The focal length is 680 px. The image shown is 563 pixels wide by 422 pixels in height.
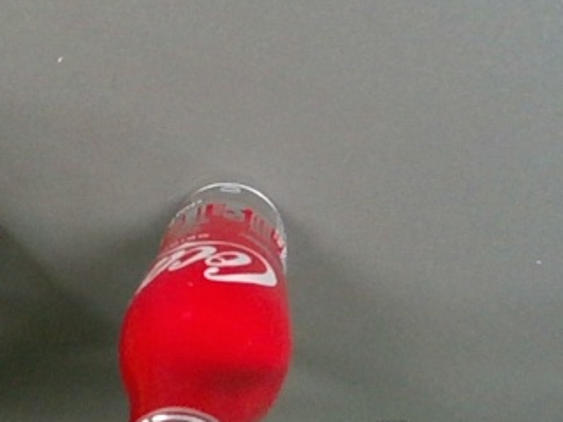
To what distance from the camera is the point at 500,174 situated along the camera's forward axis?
11.96 inches

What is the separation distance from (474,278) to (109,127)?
0.580ft

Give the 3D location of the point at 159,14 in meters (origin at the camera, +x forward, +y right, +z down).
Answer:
(0.279, -0.051, -0.082)

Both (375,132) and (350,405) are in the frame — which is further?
(350,405)

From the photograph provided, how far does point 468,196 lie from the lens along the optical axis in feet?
1.00

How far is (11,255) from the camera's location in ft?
1.00

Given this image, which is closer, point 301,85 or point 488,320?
point 301,85

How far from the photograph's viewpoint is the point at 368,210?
0.31m

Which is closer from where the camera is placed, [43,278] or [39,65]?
[39,65]

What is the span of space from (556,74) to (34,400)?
28.2 centimetres

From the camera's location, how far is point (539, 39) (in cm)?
28.8

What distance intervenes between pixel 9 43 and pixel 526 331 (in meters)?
0.27

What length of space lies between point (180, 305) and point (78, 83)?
142mm

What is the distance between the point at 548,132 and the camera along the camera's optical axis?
0.30 meters

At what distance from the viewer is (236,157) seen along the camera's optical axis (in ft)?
0.97

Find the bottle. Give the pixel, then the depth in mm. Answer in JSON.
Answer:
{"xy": [201, 380], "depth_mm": 167}

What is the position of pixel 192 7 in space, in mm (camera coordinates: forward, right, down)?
(279, -37, -85)

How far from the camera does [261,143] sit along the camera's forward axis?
0.30 metres
